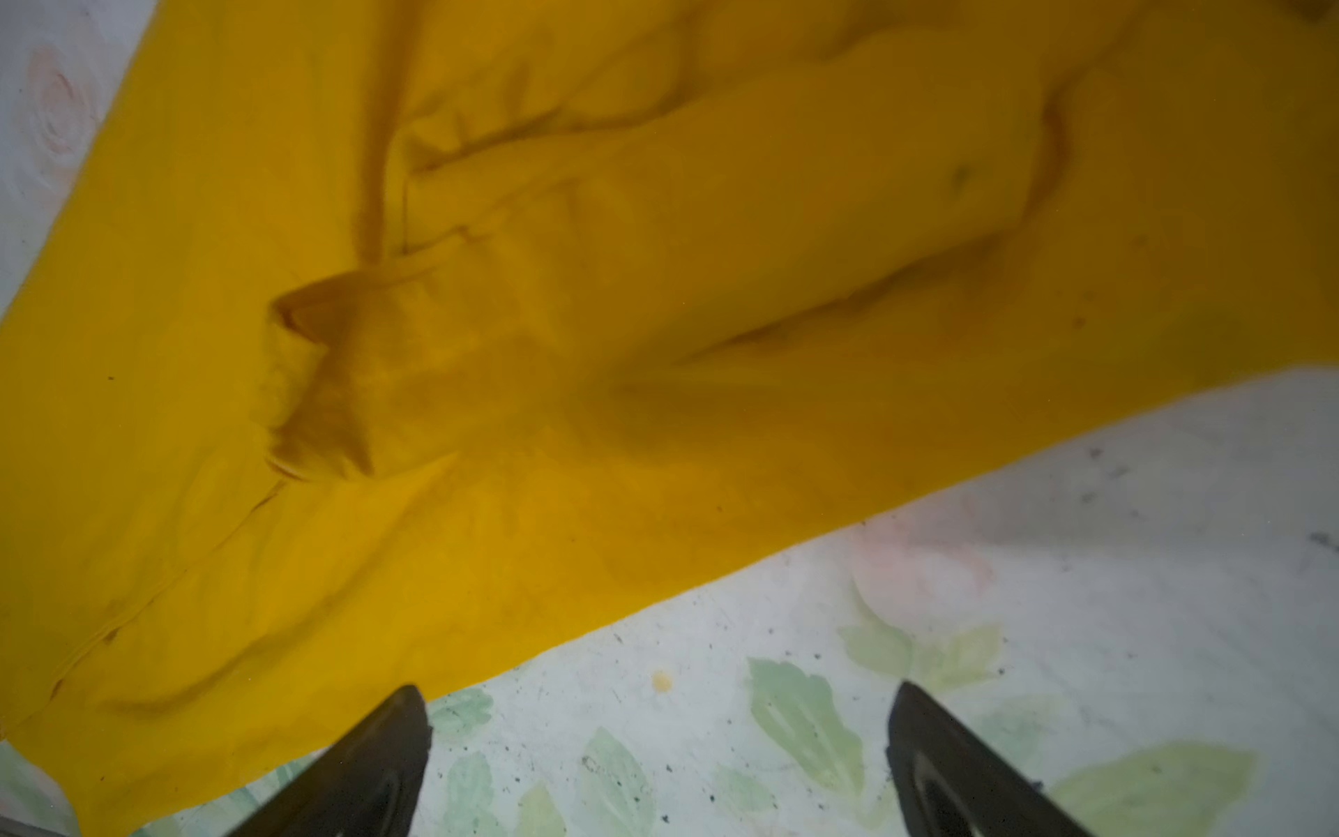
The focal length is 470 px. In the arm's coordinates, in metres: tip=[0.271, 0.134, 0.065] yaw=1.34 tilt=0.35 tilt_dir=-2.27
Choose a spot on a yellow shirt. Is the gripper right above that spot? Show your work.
Yellow shirt: pixel (1067, 164)
Spot straight below the gripper: (703, 571)
Error right in the picture ≈ 0.067 m
Error up in the picture ≈ 0.096 m
Picture right, in the arm's axes = (cos(yaw), sin(yaw)) = (cos(1.34), sin(1.34)) = (0.229, 0.973)
Picture up, in the arm's axes = (-sin(yaw), cos(yaw)) = (-0.973, 0.229)
Move = error right × picture right + error up × picture up = 0.067 × (0.229, 0.973) + 0.096 × (-0.973, 0.229) = (-0.078, 0.087) m
Goal = tip + move = (0.271, 0.134) + (-0.078, 0.087) = (0.193, 0.221) m
Length of the move = √((-0.078)² + 0.087²) = 0.117 m
Lined up (within 0.02 m)? 0.117 ≥ 0.02, so no
